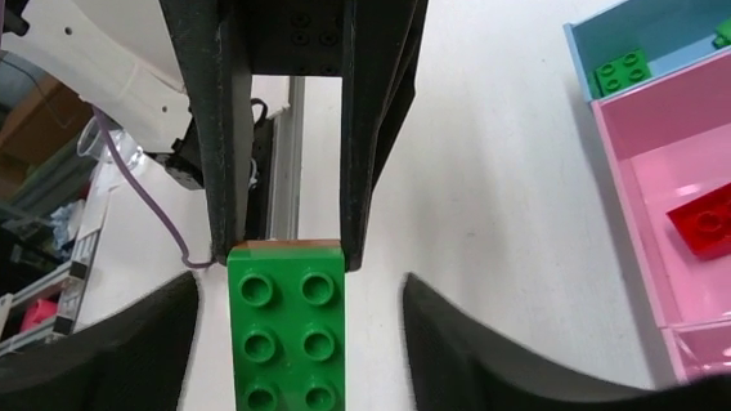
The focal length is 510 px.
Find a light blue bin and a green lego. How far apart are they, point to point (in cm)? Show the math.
Light blue bin: at (671, 21), depth ≈ 34.8 cm
Green lego: at (285, 284), depth ≈ 13.3 cm
Gap in the image plane ≈ 30.0 cm
Depth gap = 34.8 - 13.3 = 21.5 cm
Distance = √(gap in the image plane² + depth gap²) = √(30.0² + 21.5²) = 36.9 cm
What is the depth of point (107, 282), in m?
0.87
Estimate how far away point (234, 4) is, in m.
0.14
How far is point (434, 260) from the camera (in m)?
0.44
